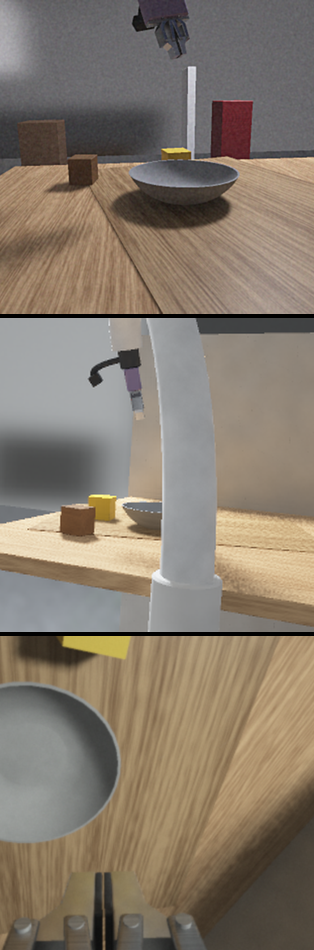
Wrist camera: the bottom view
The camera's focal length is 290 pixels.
Prompt: How long would a straight line from the bowl at [23, 762] to the spot at pixel [37, 680] be in centimetres?
Response: About 9.3 centimetres.

Prompt: Depth to the spot at pixel [62, 764], please. Measure in centimetres.
Response: About 33.4 centimetres.

Prompt: How far would I have to move to get from the spot at pixel [11, 649] to the spot at pixel [231, 846] in a straight line in centimetres?
Response: About 47.4 centimetres.

Prompt: From the camera's point of view, is the spot at pixel [231, 846] or the bowl at [23, 762] farther away?
Response: The spot at pixel [231, 846].

Prompt: Could you estimate how far the spot at pixel [263, 804] is from the camera in centimetres?
Response: About 52.5 centimetres.

